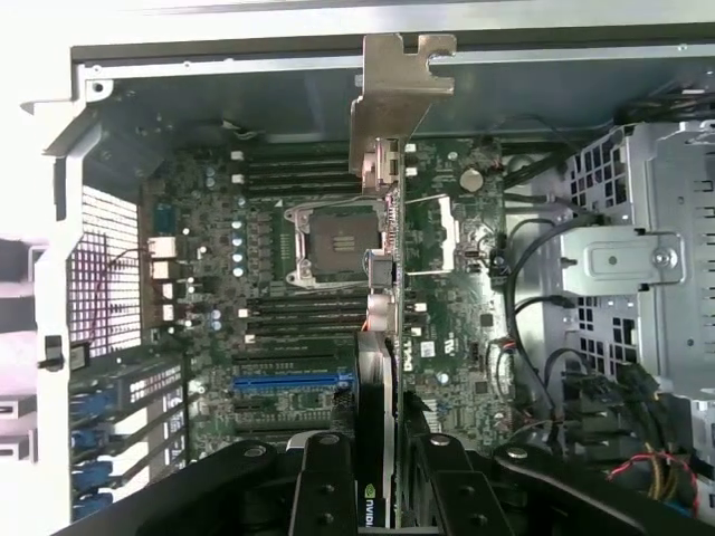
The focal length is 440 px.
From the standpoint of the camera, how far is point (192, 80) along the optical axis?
0.826ft

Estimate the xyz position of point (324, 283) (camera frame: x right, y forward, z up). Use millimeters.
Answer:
(-28, 383, -9)

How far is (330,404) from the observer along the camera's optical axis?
0.38 m

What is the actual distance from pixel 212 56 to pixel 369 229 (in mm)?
188

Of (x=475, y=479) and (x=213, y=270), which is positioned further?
(x=213, y=270)

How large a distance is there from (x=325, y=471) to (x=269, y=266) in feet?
0.99

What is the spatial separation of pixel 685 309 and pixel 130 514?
1.164 ft

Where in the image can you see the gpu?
[380, 290]

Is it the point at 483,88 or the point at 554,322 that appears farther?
the point at 554,322

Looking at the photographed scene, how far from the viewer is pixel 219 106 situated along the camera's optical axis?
0.30 metres

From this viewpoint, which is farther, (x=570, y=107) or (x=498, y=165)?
(x=498, y=165)

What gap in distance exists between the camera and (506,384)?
1.252ft

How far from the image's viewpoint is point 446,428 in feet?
1.24

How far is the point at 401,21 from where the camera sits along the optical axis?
0.793 feet

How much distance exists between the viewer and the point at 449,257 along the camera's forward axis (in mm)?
338

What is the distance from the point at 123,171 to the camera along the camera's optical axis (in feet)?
1.00

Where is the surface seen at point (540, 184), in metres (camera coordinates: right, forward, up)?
(0.170, 0.406, 0.082)

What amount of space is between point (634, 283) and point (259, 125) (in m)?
0.30
